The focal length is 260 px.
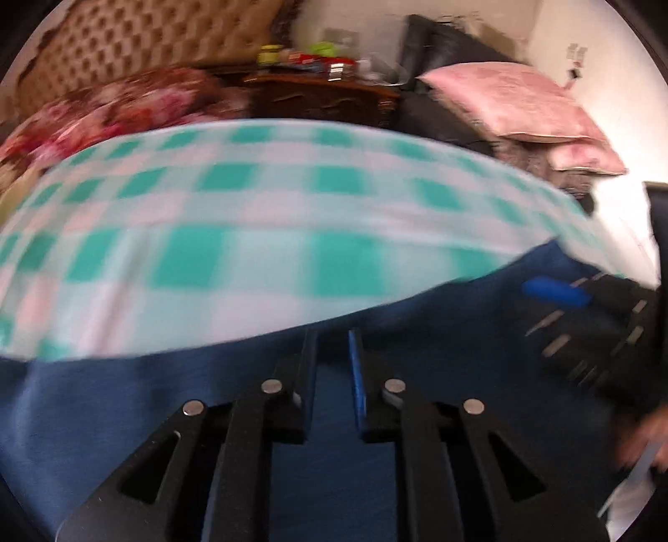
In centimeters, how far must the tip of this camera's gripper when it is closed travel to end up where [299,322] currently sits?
2.3

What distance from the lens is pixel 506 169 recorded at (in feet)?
1.120

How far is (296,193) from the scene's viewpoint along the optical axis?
0.694 feet

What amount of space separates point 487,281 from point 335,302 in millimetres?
117

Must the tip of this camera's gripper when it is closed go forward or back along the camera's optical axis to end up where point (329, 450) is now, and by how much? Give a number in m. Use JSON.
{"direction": "back", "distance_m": 0.029}

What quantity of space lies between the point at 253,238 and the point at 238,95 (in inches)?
37.59

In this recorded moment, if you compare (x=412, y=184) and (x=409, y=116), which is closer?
(x=412, y=184)

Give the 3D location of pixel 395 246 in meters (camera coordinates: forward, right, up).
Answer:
(0.187, 0.047, 0.021)

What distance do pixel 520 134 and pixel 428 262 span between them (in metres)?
0.625

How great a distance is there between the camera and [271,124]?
29.8cm

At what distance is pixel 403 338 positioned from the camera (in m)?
0.132

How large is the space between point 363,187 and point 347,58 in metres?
0.946

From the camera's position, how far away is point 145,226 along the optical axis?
0.171 meters

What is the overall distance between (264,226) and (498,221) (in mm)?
236

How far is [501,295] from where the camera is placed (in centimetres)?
16.2

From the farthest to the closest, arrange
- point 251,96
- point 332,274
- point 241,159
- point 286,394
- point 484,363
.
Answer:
point 251,96, point 241,159, point 332,274, point 484,363, point 286,394

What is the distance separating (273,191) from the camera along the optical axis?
0.690ft

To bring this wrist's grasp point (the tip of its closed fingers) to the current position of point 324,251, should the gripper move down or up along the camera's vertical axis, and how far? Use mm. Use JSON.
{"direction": "up", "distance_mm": 51}

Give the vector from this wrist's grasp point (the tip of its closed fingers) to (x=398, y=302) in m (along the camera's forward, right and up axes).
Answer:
(0.017, 0.039, 0.018)

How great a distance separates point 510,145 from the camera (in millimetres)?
486

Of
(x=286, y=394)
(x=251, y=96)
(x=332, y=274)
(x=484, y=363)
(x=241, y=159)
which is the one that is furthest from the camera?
(x=251, y=96)

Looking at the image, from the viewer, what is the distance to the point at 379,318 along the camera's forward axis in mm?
139

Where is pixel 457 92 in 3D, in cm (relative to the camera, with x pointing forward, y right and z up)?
(60.3, 40.5, 59.0)

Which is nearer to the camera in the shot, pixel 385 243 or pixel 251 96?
pixel 385 243

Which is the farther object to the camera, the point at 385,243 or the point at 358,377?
the point at 385,243

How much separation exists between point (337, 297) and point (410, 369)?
2.40 inches

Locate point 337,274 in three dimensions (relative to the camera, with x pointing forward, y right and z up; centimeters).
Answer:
(16.6, 0.3, 0.1)
